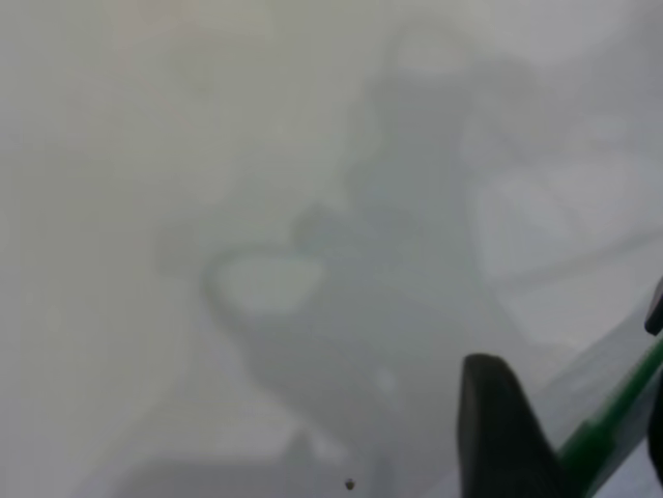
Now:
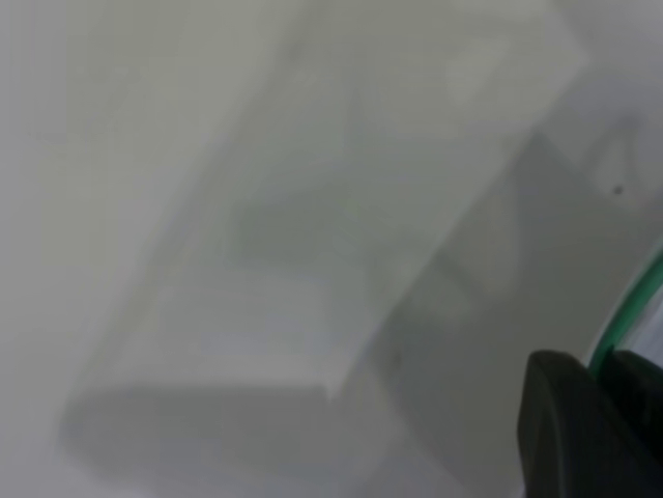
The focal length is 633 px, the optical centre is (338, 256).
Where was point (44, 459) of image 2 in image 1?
out of view
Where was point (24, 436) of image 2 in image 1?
out of view
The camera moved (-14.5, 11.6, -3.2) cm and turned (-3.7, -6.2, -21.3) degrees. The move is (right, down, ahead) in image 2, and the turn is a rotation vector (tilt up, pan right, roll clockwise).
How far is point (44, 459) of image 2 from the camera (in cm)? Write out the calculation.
In image 1: out of view, so can't triangulate
Depth ≈ 23.7 cm
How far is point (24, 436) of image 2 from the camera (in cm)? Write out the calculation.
In image 1: out of view, so can't triangulate
Depth ≈ 23.7 cm
